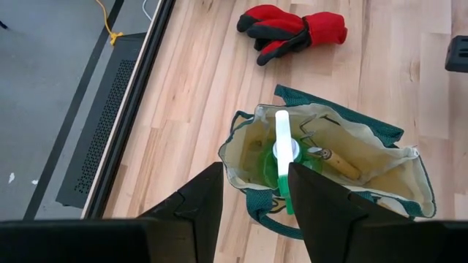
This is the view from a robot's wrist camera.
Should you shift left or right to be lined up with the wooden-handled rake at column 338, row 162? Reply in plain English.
I'd say right.
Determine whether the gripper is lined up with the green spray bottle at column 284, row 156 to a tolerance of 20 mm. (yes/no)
no
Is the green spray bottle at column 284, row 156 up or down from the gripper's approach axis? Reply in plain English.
It's down.
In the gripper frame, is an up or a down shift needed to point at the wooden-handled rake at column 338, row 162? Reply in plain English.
Shift down.
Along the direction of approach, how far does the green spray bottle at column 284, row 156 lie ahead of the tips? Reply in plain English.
87 mm forward.
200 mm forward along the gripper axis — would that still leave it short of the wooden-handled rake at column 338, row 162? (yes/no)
no
